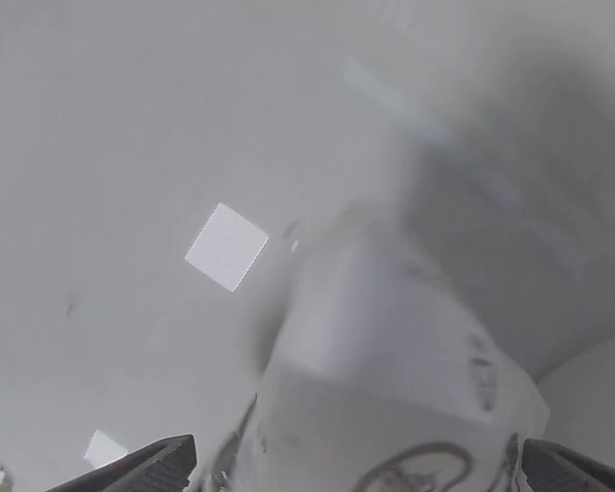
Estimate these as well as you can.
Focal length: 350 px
the depth at the surface at 605,260? Reply in plain English.
=> Roughly 15.5 cm from the viewpoint.
How far away from the viewer does the surface at 493,197 sit? Reply in plain English.
=> About 16.2 cm from the camera.
What's the z-distance of the surface at 529,157 from the camera? Reply in plain English.
=> Approximately 15.8 cm.
what is distance between the surface at 605,260 and the surface at 61,421
Reply in plain English.
=> roughly 33.2 cm
